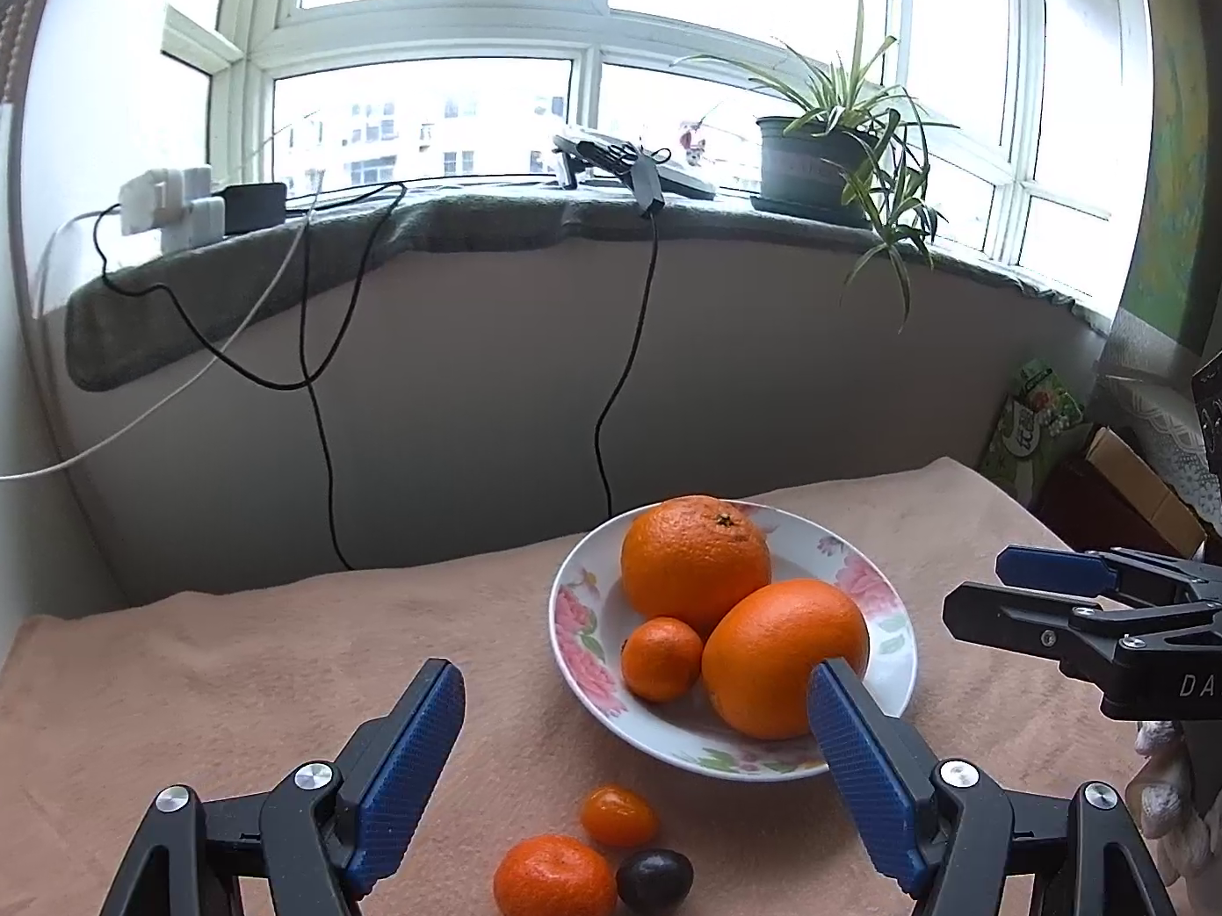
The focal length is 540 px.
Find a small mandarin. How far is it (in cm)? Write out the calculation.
Pixel: (662, 659)
Edges: (656, 703), (666, 617)
Apparent size = sqrt((666 - 656)**2 + (703 - 617)**2) = 87 px
Actual size ~ 3.7 cm
Distance = focal length * actual size / apparent size = 540 * 3.7 / 87 = 23.0 cm
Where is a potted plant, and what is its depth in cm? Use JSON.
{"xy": [823, 162], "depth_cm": 44.0}
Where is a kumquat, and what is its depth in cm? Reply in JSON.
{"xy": [618, 814], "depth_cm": 17.4}
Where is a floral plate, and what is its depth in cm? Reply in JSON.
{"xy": [898, 672], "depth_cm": 22.4}
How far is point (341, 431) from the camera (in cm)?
36.0
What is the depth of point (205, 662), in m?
0.21
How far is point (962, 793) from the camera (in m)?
0.07
